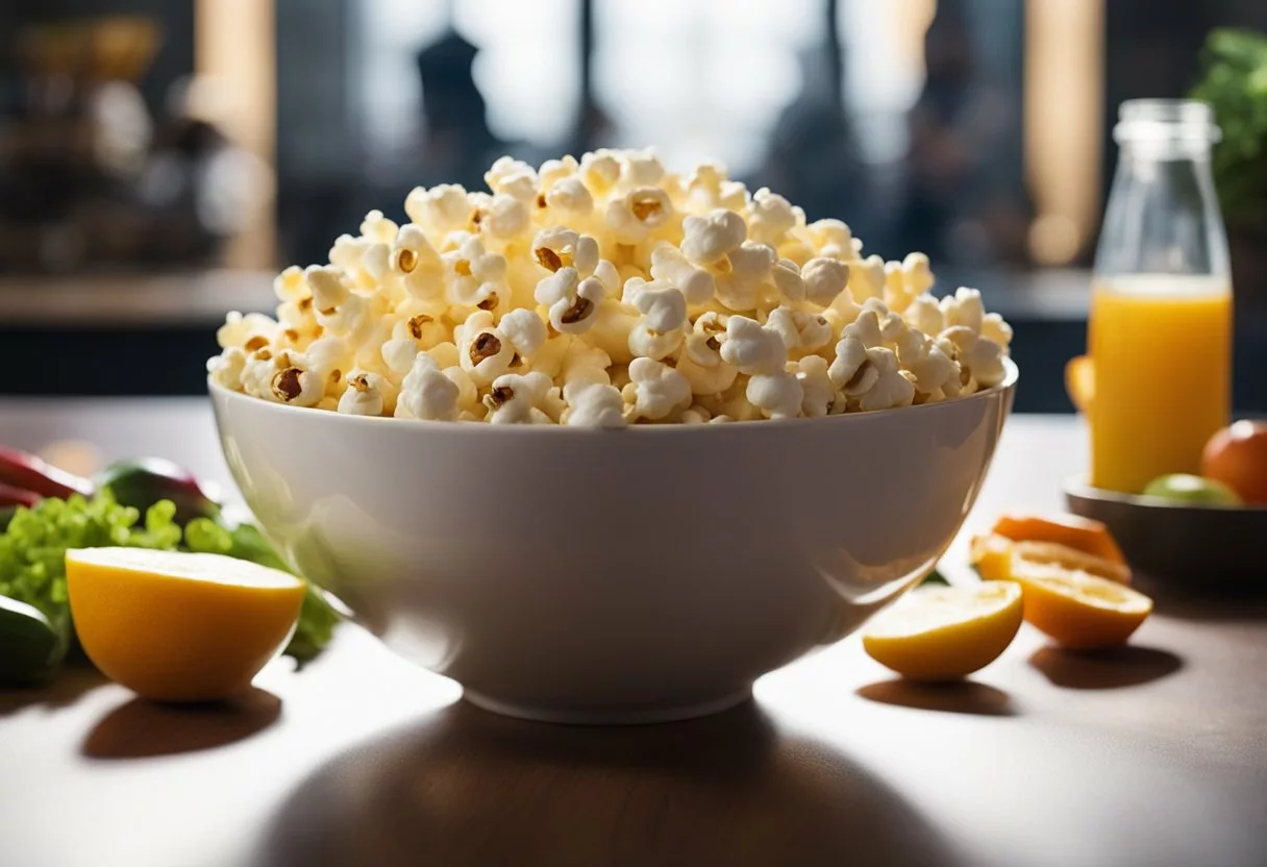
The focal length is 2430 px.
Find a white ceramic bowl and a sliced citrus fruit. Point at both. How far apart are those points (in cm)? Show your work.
White ceramic bowl: at (610, 538), depth ≈ 76.8 cm
Sliced citrus fruit: at (180, 619), depth ≈ 82.9 cm
Offset in the image plane ≈ 15.0 cm
Depth offset = 82.9 - 76.8 = 6.1 cm
Total distance = √(offset in the image plane² + depth offset²) = √(15.0² + 6.1²) = 16.2 cm
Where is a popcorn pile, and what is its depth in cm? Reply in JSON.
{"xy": [607, 308], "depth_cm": 79.3}
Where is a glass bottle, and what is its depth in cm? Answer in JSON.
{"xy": [1160, 300], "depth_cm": 116.2}
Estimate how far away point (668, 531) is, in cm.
76.9
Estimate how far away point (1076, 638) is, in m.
0.914
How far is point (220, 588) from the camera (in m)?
0.830
